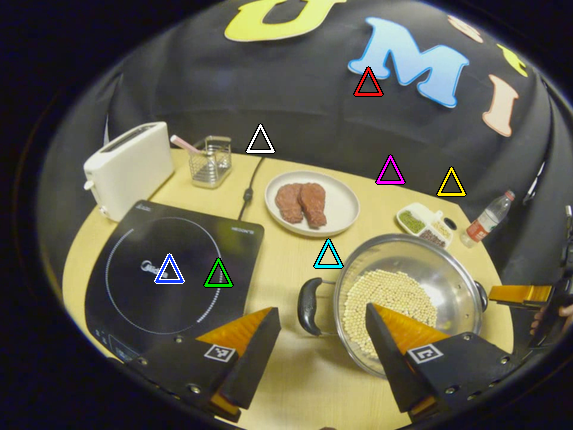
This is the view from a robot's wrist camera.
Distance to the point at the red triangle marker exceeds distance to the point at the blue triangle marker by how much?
14.8 centimetres
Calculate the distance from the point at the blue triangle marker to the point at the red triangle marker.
65.8 centimetres
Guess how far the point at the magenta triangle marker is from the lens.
57.2 centimetres
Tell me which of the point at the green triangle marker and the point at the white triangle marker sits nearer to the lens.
the point at the green triangle marker
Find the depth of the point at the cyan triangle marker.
35.1 centimetres
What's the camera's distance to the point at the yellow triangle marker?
53.8 centimetres
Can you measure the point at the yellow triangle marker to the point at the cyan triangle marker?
64.3 centimetres
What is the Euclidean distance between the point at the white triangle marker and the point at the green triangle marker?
49.1 centimetres
